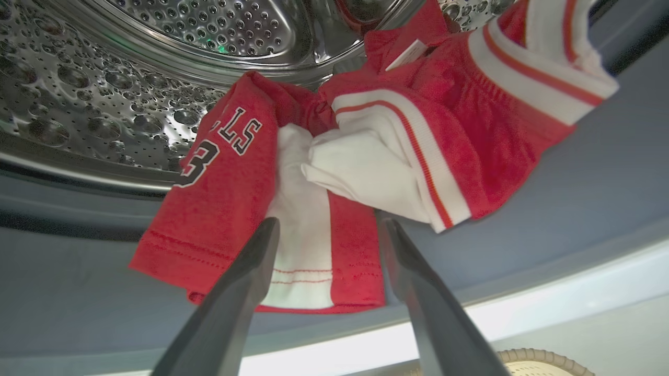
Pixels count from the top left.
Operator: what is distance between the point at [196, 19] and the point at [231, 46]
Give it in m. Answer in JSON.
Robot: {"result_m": 0.05}
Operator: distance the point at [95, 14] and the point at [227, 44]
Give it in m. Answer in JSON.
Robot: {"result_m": 0.14}
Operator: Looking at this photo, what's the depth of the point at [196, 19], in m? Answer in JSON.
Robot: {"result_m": 0.30}
